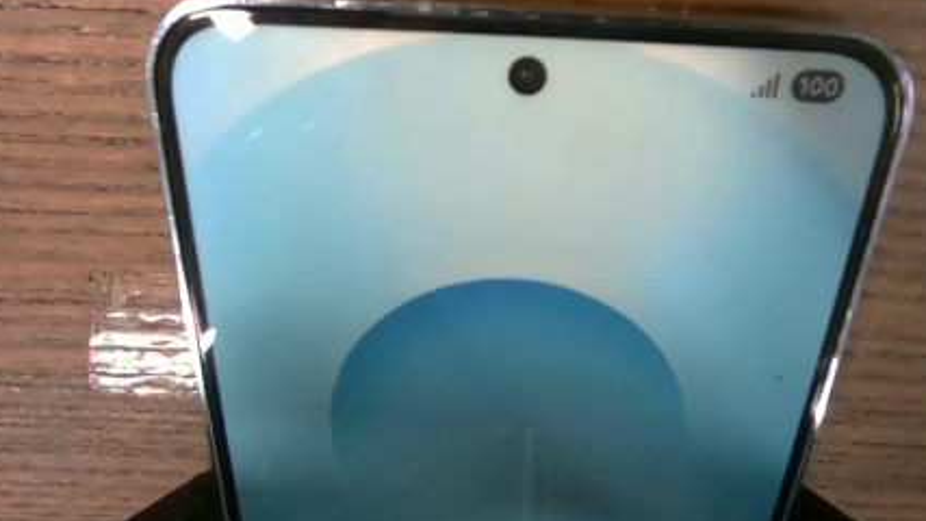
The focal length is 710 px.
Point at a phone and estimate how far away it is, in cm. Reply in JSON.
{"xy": [528, 211], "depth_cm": 7.1}
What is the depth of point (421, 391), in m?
0.08
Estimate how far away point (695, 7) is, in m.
0.07
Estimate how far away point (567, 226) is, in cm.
7.1
